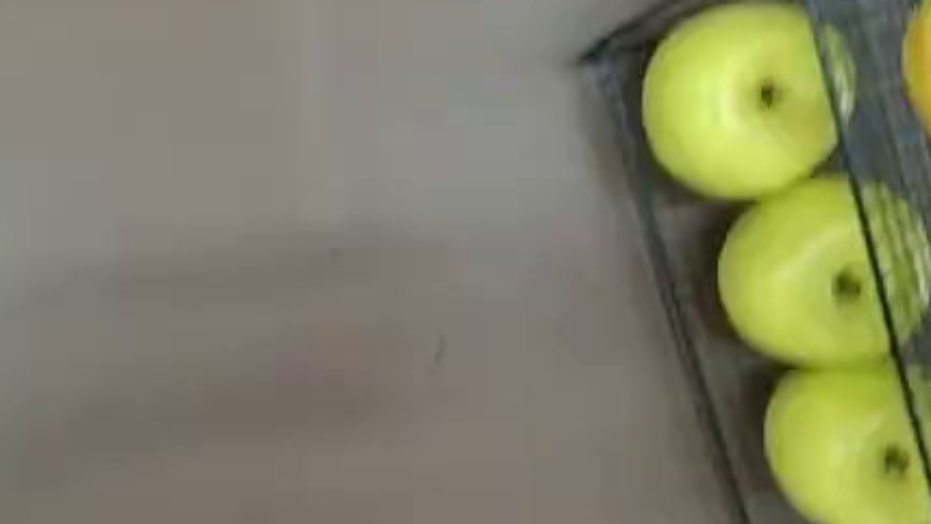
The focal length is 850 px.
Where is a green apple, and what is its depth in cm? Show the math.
Position in the image: (738, 114)
Edges: (712, 10), (758, 196)
Apparent size = sqrt((758 - 712)^2 + (196 - 10)^2) = 192 px
Physical size ≈ 10.4 cm
Distance from the camera = focal length * physical size / apparent size = 850 * 10.4 / 192 = 46.0 cm
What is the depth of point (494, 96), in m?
0.553
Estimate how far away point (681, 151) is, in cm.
46.8
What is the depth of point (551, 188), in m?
0.558
